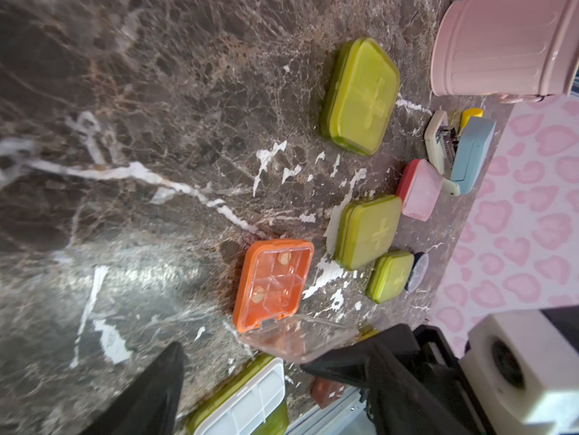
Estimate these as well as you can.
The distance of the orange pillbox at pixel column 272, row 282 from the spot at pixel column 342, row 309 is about 176 millimetres.
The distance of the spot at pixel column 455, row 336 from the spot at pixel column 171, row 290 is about 905 millimetres.
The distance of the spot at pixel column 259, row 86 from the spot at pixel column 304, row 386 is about 339 millimetres.
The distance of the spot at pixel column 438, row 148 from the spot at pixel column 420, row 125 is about 54 millimetres.
